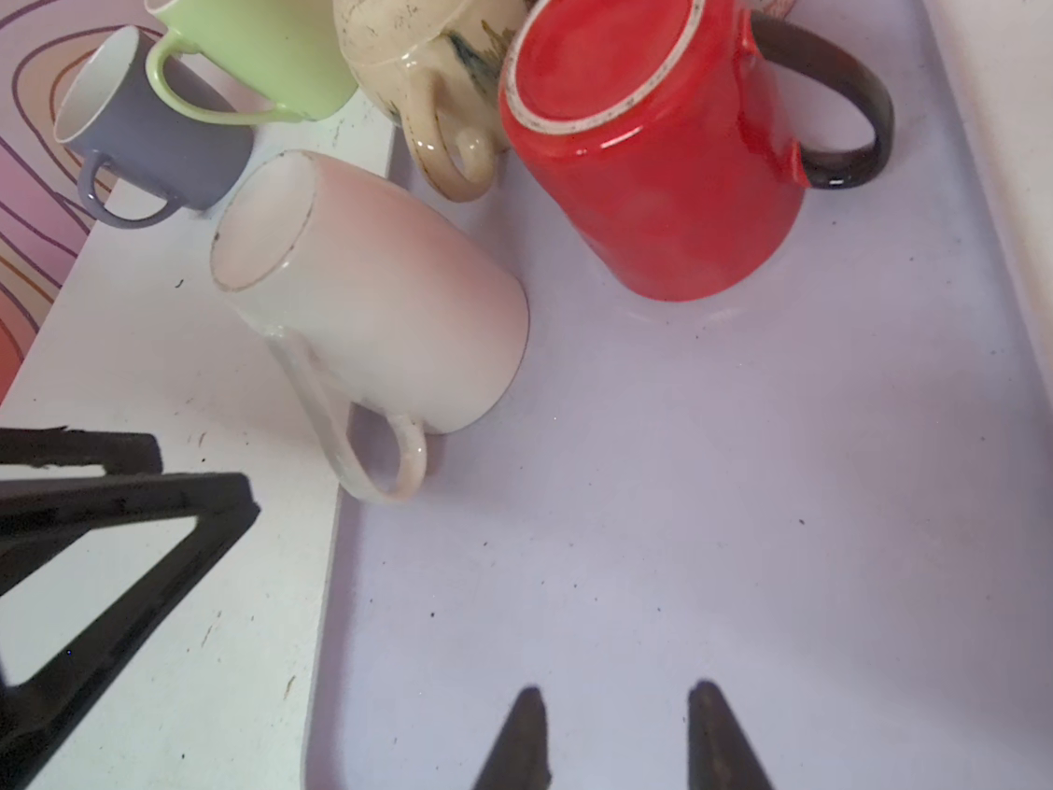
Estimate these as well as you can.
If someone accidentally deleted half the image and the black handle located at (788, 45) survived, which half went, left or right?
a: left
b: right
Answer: a
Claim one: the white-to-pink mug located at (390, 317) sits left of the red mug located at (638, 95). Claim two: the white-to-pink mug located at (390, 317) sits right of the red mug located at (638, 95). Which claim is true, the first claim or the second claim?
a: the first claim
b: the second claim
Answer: a
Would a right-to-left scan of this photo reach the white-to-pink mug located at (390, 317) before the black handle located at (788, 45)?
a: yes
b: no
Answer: b
